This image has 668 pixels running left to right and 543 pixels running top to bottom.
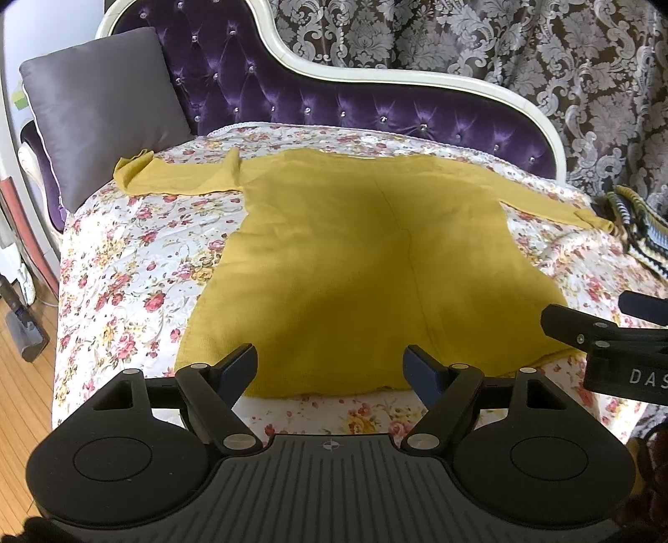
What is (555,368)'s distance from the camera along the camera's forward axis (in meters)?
0.235

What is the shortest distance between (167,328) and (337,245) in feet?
0.653

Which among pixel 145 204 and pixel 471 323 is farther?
pixel 145 204

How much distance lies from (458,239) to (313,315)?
0.797 feet

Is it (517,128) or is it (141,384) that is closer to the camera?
(141,384)

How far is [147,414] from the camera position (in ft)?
0.211

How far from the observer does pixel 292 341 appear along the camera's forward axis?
0.246 m

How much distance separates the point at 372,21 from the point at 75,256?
82.5 centimetres

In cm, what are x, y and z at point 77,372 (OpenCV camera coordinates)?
(-26.4, 9.8, 23.4)

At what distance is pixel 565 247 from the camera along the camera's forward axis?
40.8 cm

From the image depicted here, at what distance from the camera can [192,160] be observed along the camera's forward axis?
561 mm

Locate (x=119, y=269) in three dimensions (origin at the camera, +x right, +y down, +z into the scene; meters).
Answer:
(-0.265, -0.012, 0.326)

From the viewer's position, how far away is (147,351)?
9.78 inches

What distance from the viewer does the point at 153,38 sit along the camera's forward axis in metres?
0.499

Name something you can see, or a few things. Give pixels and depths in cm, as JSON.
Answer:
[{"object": "flowered bedspread", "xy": [138, 259], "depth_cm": 33.1}]

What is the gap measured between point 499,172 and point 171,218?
2.215 feet

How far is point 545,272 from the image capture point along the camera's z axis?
14.37 inches
